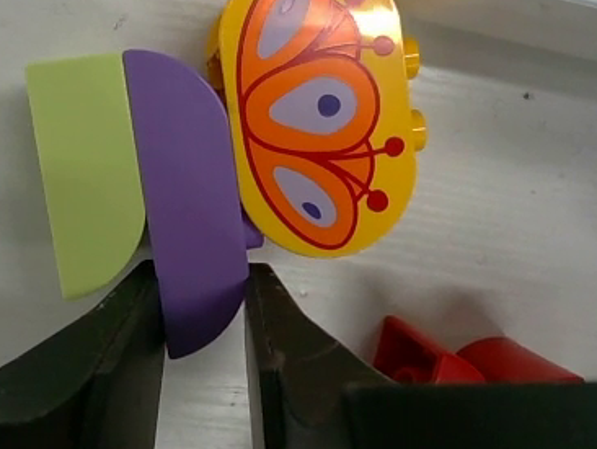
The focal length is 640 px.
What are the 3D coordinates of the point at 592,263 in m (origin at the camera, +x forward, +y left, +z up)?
(0.190, -0.084, -0.011)

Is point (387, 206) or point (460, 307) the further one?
point (460, 307)

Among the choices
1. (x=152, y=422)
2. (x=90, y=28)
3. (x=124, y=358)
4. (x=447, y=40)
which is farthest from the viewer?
(x=447, y=40)

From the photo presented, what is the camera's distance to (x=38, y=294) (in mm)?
152

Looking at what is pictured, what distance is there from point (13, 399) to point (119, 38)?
10.3 cm

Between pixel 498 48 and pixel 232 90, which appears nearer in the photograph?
pixel 232 90

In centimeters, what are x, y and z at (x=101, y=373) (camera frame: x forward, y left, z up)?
(8.2, 2.6, -1.9)

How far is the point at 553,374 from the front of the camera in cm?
15.9

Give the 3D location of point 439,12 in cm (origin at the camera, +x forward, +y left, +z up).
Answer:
(15.6, -3.4, 5.1)

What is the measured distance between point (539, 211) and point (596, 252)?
0.022 metres

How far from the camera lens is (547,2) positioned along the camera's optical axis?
0.133 m

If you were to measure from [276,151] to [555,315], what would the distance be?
10.6cm

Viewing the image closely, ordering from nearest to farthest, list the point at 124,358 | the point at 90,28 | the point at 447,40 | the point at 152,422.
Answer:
the point at 124,358 < the point at 152,422 < the point at 90,28 < the point at 447,40

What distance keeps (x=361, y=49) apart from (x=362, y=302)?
0.072 m

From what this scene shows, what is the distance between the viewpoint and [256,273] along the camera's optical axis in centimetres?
13.6

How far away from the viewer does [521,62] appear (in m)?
0.176

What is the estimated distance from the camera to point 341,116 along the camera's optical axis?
13.0 centimetres

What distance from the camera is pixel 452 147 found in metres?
0.175

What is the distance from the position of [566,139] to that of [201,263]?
0.113m

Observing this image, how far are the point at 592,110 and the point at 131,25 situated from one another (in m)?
0.128

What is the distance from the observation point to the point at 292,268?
16.8cm

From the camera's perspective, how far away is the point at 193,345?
13.4 centimetres

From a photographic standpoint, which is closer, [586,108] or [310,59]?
[310,59]
